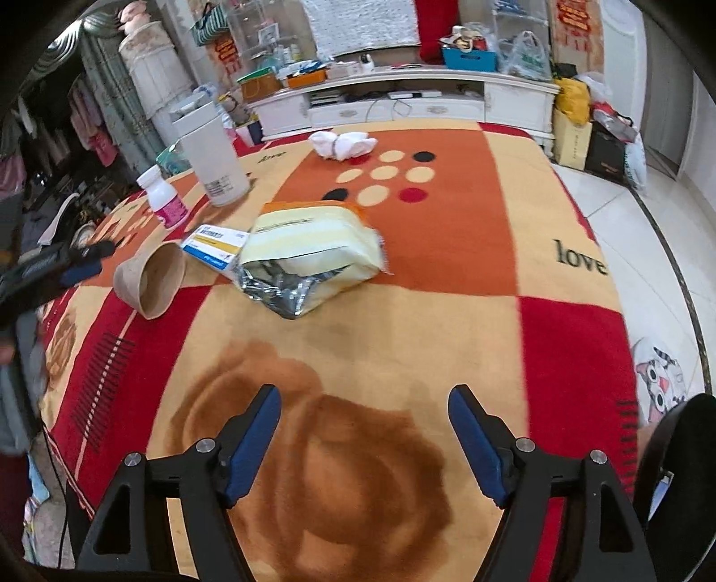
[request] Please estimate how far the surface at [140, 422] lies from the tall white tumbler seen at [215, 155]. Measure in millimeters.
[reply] ~320mm
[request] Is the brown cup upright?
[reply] No, tipped on its side
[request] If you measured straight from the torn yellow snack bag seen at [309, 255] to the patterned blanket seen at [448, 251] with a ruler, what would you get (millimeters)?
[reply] ~106mm
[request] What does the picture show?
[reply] A two-fingered gripper faces a table with a patterned cloth, holding a few small household items, in a cluttered room.
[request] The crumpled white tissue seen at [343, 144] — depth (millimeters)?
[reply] ~299mm
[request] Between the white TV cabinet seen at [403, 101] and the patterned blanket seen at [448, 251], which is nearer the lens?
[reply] The patterned blanket
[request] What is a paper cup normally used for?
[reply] It is normally used for holding a drink.
